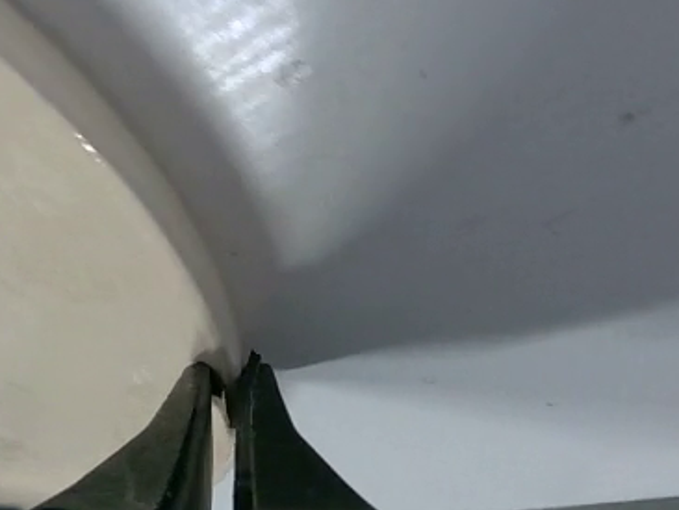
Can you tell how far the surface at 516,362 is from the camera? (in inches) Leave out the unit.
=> 5.2
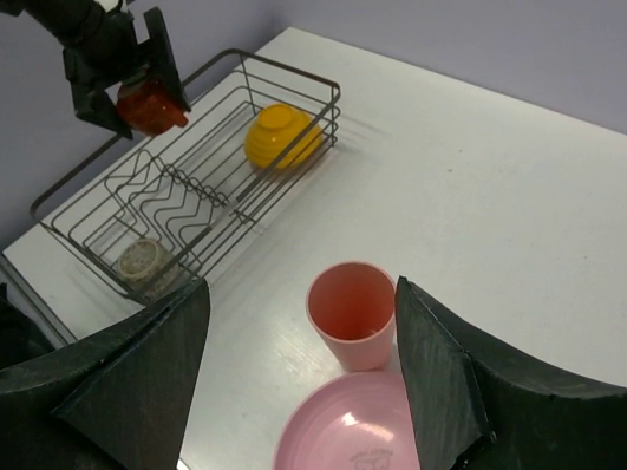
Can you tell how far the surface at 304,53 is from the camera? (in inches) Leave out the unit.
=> 36.0
